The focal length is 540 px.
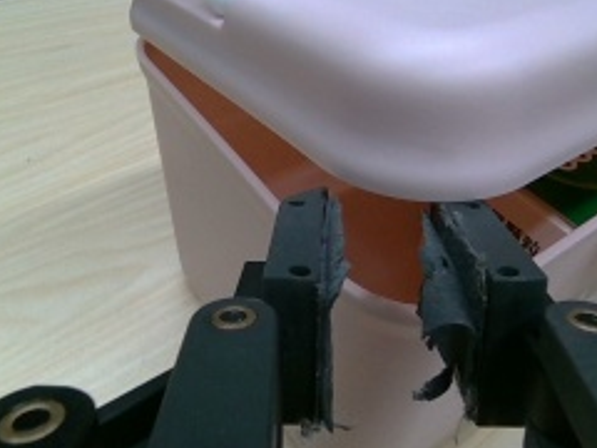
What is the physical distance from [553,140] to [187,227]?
15.0 centimetres

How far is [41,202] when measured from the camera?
0.310 meters

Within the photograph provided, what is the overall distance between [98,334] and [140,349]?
0.071ft

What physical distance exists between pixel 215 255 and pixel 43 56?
0.310 metres

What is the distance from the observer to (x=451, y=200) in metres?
0.097

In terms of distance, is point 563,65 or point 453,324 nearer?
point 453,324

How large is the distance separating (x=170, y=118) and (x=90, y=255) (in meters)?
0.130

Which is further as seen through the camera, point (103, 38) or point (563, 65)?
point (103, 38)

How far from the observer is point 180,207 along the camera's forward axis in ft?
0.736

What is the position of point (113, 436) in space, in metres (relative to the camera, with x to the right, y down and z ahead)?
(-0.022, 0.025, 0.066)

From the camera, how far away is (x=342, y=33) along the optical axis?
3.93 inches

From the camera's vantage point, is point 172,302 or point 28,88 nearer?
point 172,302

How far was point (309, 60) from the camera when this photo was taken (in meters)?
0.107

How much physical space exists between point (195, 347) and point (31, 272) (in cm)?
24.2

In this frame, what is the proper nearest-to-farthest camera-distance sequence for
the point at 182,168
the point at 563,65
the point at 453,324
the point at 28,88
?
the point at 453,324 < the point at 563,65 < the point at 182,168 < the point at 28,88

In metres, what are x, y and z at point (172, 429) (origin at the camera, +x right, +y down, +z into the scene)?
(-0.012, 0.020, 0.054)

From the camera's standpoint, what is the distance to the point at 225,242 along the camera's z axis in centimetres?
18.7

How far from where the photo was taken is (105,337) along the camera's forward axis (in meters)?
0.251

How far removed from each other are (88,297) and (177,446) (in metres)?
0.233

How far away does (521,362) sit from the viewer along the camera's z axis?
75 mm

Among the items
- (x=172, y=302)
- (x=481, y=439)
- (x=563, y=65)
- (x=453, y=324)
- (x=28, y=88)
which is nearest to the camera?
(x=453, y=324)

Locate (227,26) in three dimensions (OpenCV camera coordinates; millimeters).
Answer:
(-19, -53, 143)

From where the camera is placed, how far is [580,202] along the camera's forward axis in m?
0.210
